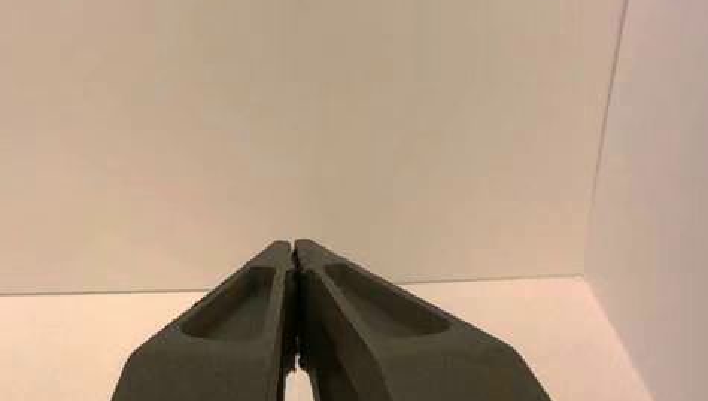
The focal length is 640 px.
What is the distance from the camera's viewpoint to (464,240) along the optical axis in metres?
0.658

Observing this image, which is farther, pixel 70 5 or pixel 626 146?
pixel 626 146

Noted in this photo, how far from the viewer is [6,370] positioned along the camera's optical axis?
0.569 meters

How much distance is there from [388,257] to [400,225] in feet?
0.126

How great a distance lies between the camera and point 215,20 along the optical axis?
522 millimetres

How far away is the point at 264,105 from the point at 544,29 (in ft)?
0.818

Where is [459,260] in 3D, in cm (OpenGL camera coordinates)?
(10.3, -5.9, -66.9)

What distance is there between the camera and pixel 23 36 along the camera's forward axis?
1.681ft

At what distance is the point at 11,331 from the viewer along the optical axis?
2.006 ft

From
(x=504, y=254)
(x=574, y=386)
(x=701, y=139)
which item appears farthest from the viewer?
(x=504, y=254)

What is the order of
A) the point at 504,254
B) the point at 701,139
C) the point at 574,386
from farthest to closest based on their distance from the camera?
the point at 504,254, the point at 574,386, the point at 701,139

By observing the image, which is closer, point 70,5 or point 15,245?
point 70,5

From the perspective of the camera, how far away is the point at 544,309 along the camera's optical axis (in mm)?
655

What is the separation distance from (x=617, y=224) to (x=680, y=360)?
0.127 meters

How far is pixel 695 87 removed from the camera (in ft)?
1.641

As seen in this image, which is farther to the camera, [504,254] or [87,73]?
[504,254]

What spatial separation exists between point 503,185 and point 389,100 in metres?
0.143

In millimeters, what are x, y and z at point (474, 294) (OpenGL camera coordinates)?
(118, -93, -672)

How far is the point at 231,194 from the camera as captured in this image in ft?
2.001

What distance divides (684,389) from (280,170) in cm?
37.0

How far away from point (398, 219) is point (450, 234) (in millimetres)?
55

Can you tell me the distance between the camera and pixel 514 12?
1.804 feet

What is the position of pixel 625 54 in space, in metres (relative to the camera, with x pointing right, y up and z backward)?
(0.229, 0.127, -0.574)
